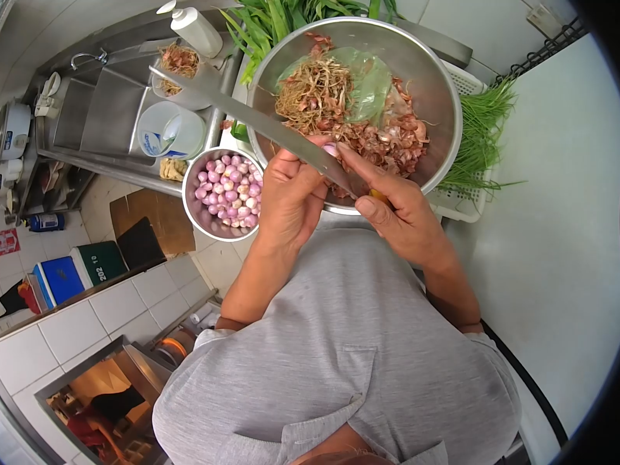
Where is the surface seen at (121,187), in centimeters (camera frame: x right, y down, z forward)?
(-156.5, -36.8, 150.3)

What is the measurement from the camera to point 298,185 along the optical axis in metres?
0.233

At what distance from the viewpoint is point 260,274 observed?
0.322m

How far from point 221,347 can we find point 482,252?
0.532 meters

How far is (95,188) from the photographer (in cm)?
138.4

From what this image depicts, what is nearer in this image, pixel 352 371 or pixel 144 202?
pixel 352 371

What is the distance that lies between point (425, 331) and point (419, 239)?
0.358ft

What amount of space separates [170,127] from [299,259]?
49.6 centimetres

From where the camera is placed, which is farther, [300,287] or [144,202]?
[144,202]

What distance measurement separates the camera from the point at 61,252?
1.041 meters

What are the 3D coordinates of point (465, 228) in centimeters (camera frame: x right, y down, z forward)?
(39.8, -0.5, 51.1)

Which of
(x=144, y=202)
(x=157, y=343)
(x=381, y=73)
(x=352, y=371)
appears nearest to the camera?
(x=352, y=371)

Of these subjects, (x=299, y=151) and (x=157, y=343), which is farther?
(x=157, y=343)

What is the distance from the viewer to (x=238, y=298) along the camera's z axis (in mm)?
360

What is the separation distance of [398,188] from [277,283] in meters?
0.215

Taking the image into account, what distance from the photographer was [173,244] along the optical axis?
5.032 ft

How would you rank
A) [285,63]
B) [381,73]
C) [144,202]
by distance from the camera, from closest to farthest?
[381,73] < [285,63] < [144,202]

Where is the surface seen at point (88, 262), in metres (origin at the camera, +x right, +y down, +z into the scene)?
(-1.642, 0.264, 1.199)

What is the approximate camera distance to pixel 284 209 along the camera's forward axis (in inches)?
9.72

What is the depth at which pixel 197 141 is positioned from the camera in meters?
0.563

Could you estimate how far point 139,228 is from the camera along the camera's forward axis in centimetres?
152.2

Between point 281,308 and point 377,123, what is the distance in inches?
12.49

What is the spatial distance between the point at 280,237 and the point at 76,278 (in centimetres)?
184.3
